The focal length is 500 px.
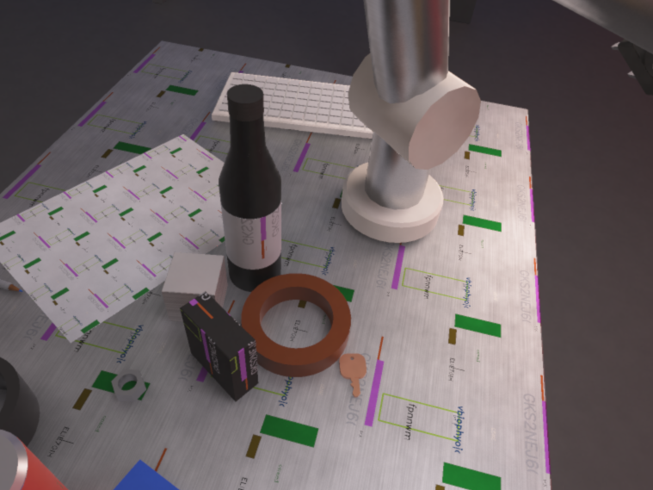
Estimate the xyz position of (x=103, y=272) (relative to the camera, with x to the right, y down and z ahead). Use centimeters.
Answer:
(-25.2, 3.1, 56.8)

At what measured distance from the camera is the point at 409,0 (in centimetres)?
41.4

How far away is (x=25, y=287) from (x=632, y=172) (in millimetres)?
2205

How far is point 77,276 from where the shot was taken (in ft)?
1.842

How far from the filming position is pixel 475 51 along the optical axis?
268.6cm

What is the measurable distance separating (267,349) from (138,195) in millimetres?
301

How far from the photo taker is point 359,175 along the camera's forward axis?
2.167 ft

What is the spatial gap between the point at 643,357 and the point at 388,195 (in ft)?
4.096

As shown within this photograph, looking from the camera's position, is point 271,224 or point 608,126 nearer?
point 271,224

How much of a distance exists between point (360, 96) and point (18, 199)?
44.8cm

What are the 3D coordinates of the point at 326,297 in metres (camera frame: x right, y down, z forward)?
(0.000, 0.056, 0.536)

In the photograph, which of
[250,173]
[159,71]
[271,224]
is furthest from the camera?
[159,71]

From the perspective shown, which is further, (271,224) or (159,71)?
(159,71)

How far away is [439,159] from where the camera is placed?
55.8 cm

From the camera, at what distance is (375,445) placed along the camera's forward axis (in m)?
0.457

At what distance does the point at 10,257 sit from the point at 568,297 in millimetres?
1514

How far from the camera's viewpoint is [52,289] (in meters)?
0.547

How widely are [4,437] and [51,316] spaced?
0.732ft

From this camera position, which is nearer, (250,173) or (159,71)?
(250,173)

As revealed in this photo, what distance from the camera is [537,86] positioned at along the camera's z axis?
8.117 feet

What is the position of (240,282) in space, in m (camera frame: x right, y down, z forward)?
(-0.095, 0.042, 0.556)

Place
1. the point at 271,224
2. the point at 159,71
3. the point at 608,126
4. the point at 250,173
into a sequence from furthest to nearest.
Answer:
1. the point at 608,126
2. the point at 159,71
3. the point at 271,224
4. the point at 250,173

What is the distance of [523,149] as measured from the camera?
0.786 m
